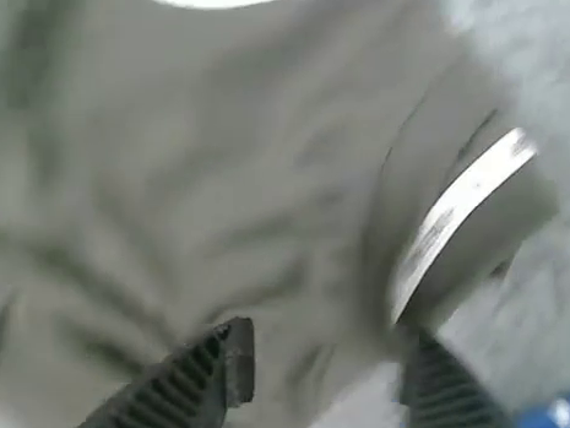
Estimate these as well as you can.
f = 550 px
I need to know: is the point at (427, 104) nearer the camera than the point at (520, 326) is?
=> Yes
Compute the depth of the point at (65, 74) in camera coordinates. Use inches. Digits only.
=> 7.2
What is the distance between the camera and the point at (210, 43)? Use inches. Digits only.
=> 7.2
